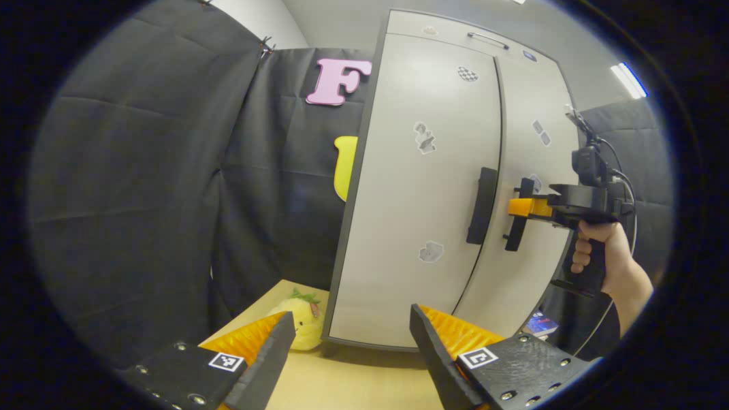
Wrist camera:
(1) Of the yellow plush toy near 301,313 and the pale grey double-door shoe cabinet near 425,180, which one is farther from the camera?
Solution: That's the yellow plush toy.
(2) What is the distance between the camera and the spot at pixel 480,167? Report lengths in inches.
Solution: Looks like 14.3 inches.
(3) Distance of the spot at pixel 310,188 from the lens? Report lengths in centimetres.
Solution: It's 87.0 centimetres away.
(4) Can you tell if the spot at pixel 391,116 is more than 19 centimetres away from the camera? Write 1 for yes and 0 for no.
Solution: 1
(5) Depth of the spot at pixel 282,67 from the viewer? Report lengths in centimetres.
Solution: Somewhere near 83.3 centimetres.
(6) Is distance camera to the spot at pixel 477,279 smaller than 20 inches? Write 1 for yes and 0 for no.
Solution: 1
